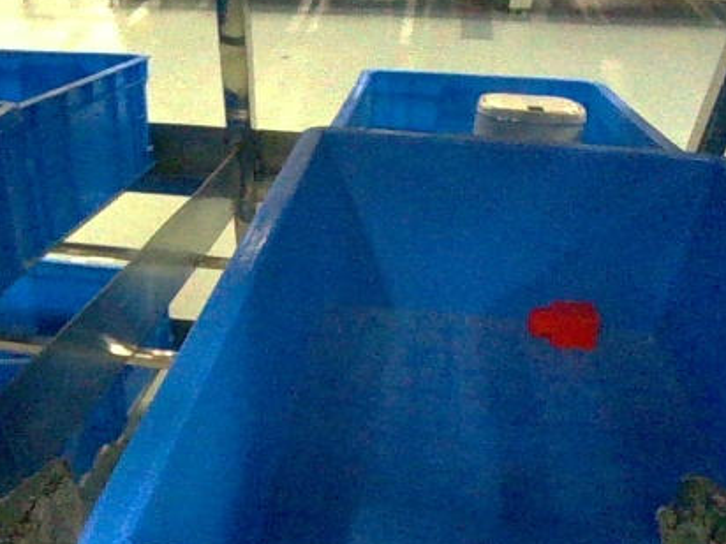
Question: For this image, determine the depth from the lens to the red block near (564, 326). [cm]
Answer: Its depth is about 64.7 cm.

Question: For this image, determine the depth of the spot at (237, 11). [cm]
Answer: Its depth is about 96.5 cm.

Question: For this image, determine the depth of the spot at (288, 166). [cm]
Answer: Its depth is about 53.8 cm.

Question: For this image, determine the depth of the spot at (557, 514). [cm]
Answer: Its depth is about 47.6 cm.

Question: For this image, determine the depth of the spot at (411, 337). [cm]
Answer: Its depth is about 64.8 cm.

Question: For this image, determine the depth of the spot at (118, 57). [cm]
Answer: Its depth is about 104.0 cm.

